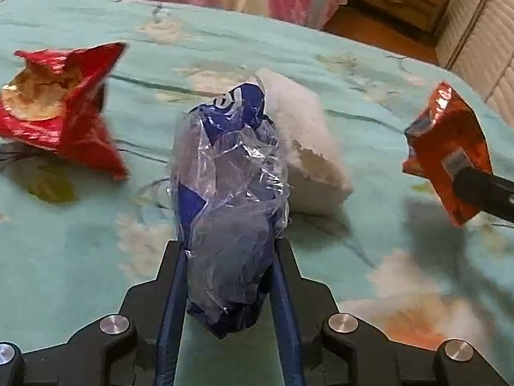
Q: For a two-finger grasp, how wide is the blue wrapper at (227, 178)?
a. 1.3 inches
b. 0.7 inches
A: a. 1.3 inches
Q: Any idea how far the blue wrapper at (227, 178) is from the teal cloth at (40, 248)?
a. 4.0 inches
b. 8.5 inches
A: a. 4.0 inches
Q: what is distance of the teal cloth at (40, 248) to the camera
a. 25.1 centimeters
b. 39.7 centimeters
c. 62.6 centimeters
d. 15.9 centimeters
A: d. 15.9 centimeters
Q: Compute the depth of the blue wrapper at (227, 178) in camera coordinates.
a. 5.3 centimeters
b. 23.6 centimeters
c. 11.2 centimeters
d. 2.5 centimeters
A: c. 11.2 centimeters
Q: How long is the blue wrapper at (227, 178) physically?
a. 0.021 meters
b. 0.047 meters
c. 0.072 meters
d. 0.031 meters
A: c. 0.072 meters
